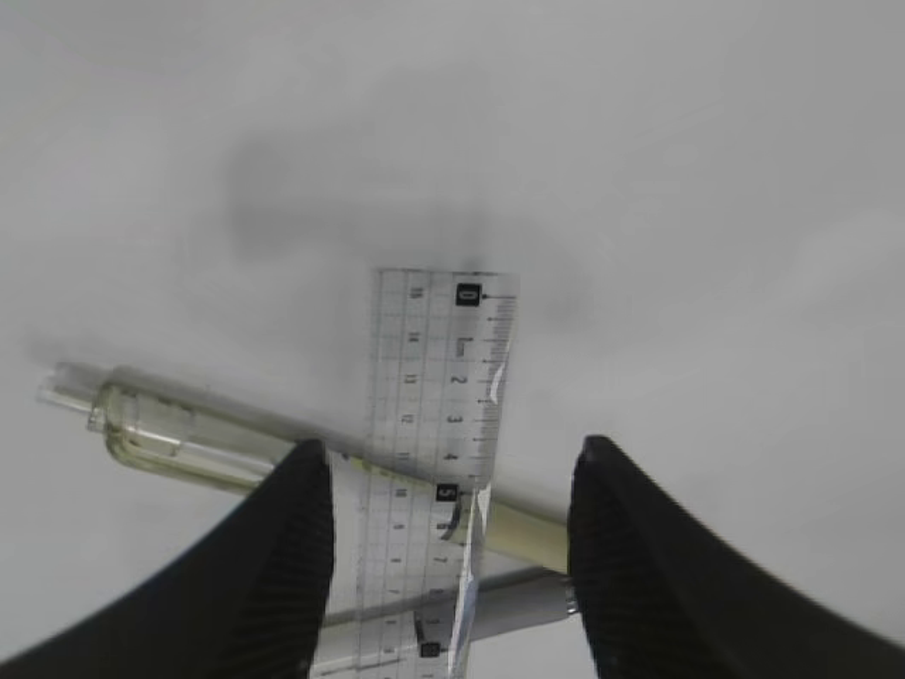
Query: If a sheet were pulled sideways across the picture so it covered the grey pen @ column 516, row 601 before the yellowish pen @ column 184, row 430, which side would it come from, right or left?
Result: Right.
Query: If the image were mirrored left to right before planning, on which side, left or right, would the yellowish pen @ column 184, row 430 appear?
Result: Right.
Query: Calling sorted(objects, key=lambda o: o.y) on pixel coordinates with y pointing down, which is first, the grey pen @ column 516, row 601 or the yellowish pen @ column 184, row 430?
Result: The yellowish pen.
